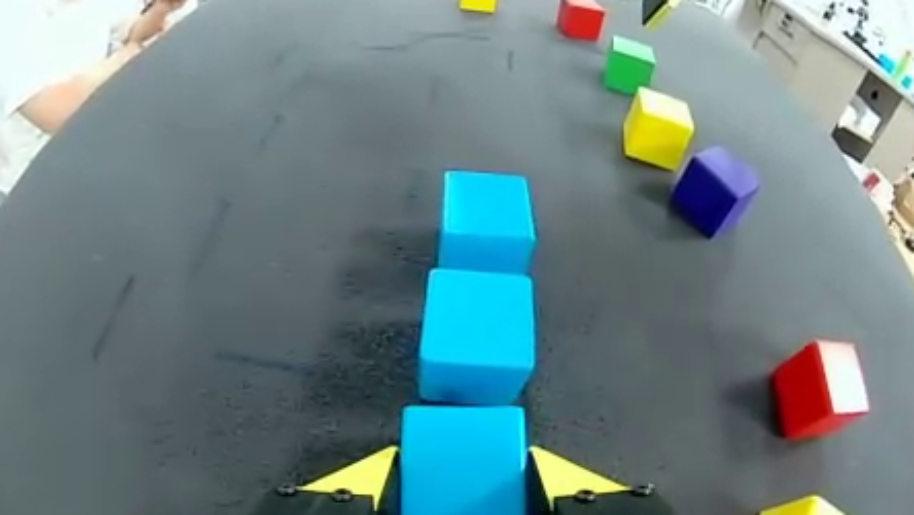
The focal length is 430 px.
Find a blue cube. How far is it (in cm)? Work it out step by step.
Location: (476, 342)
Edges: (423, 335), (534, 342)
Apparent size = √((534 − 423)² + (342 − 335)²) = 111 px
Physical size ≈ 3.0 cm
Distance from the camera = focal length × physical size ÷ apparent size = 430 × 3.0 ÷ 111 = 11.6 cm
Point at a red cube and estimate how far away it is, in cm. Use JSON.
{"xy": [820, 388], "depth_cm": 11.5}
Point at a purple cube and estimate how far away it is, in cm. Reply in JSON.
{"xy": [715, 192], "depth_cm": 17.4}
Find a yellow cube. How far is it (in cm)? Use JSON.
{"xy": [659, 126], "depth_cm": 19.8}
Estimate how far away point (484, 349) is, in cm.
11.3
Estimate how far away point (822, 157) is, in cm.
27.0
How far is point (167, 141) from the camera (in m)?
0.20
